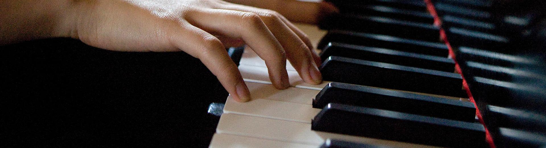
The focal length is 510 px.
Question: distance from camera to the piano key @ 296,82?
(1) 18.5 cm (2) 30.9 cm (3) 11.1 cm (4) 51.6 cm
Answer: 2

Question: If you measured the black piano key @ 395,101 with a tape, what would you get along its longest side?
(1) 8.4 cm (2) 2.0 cm (3) 4.2 cm
Answer: 1

Question: Width of the black piano key @ 395,101 please. Measure in cm.
Answer: 1.0 cm

Question: How far into the scene is the black piano key @ 395,101, counting from the camera?
(1) 18.8 cm (2) 27.5 cm (3) 12.8 cm
Answer: 2

